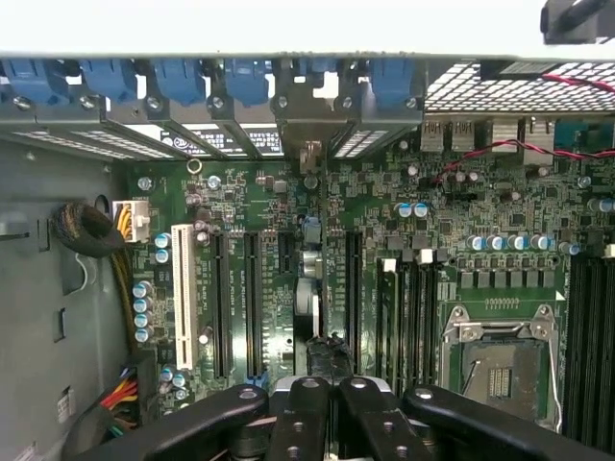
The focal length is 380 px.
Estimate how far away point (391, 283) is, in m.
0.23
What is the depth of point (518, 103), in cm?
17.8
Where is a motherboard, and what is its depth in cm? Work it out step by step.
Position in the image: (434, 271)
Endpoints: (134, 268), (570, 286)
Size in the image = sqrt((570 - 134)^2 + (286 - 268)^2) = 436 px
Physical size ≈ 27.4 cm
Depth = focal length * physical size / size in the image = 380 * 27.4 / 436 = 23.9 cm
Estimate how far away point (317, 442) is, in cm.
7.7
